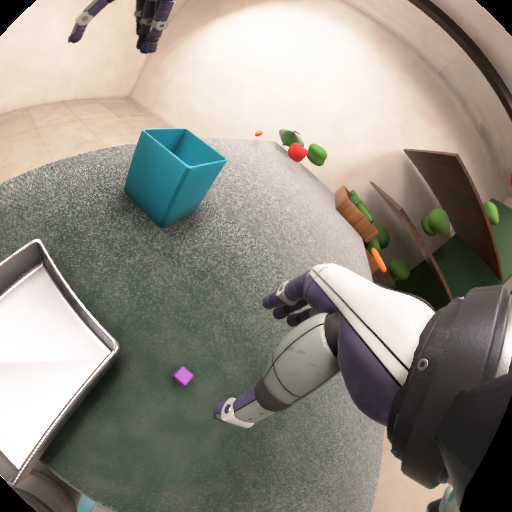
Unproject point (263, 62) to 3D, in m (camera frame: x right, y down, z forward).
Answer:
(0.092, -2.365, 1.682)

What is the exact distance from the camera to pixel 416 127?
148.6cm

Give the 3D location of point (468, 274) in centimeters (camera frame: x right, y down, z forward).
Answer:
(230.8, 20.1, 133.0)

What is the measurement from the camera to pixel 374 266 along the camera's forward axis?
152.0cm

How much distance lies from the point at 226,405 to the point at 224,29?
136.43 inches

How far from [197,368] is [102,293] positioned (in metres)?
0.167

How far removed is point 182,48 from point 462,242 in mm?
4710

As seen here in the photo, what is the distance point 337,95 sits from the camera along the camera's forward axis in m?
1.667

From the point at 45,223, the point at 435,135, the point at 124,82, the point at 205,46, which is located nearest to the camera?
the point at 45,223

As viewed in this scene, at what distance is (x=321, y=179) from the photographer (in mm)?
2258

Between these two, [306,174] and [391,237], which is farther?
[391,237]

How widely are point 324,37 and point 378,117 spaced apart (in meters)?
1.202

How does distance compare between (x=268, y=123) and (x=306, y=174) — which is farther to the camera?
(x=268, y=123)

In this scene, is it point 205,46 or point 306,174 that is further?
point 205,46

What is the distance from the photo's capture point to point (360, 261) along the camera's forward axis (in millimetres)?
1011

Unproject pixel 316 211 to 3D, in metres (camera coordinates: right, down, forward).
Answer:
(0.319, -0.234, 1.021)

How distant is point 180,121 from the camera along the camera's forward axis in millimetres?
2406

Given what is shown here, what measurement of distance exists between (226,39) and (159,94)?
4.440 ft

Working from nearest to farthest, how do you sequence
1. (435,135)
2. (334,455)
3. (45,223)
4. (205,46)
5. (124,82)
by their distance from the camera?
(45,223) → (334,455) → (435,135) → (205,46) → (124,82)

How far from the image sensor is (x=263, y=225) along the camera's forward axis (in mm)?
584

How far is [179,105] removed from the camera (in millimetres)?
2273

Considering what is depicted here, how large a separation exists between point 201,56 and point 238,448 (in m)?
3.517

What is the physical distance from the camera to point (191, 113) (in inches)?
90.56
